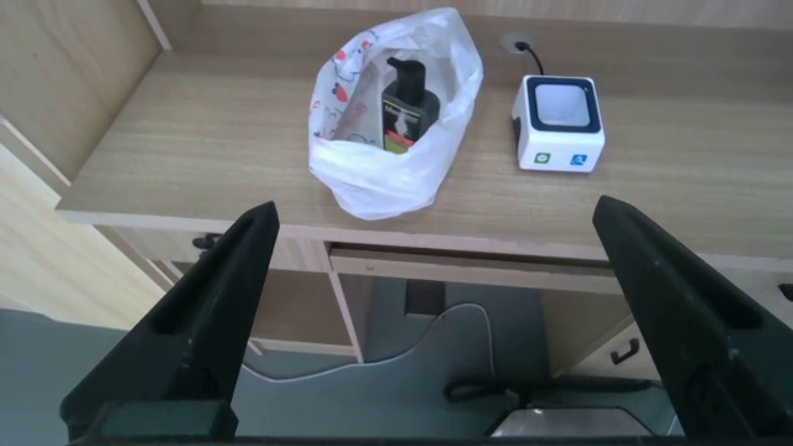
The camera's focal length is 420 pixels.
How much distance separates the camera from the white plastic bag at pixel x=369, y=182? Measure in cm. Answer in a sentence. The camera is 44.5 centimeters from the white plastic bag at pixel x=369, y=182.
